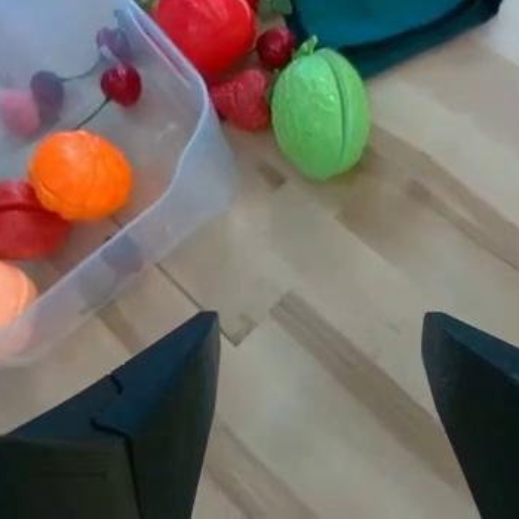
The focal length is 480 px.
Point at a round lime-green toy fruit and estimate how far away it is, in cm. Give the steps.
Pixel: (318, 98)
Edge pixels: (287, 158), (355, 71)
Size in the image = sqrt((355 - 287)^2 + (158 - 71)^2) = 110 px
Actual size ≈ 5.5 cm
Distance from the camera = focal length * actual size / size in the image = 480 * 5.5 / 110 = 24.0 cm
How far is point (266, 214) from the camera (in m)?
0.27
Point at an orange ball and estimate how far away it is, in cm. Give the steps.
Pixel: (80, 169)
Edge pixels: (28, 175), (132, 175)
Size in the image = 132 - 28 = 104 px
Actual size ≈ 5.1 cm
Distance from the camera = focal length * actual size / size in the image = 480 * 5.1 / 104 = 23.5 cm
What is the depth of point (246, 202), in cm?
27.5
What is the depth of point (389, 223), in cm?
25.8
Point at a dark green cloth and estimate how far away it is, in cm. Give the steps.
Pixel: (381, 22)
Edge pixels: (291, 31), (466, 31)
Size in the image = 466 - 291 = 175 px
Actual size ≈ 10.2 cm
Distance from the camera = focal length * actual size / size in the image = 480 * 10.2 / 175 = 28.0 cm
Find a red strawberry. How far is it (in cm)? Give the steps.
Pixel: (239, 95)
Edge pixels: (238, 75), (242, 128)
Size in the image = sqrt((242 - 238)^2 + (128 - 75)^2) = 53 px
Actual size ≈ 2.9 cm
Distance from the camera = focal length * actual size / size in the image = 480 * 2.9 / 53 = 26.3 cm
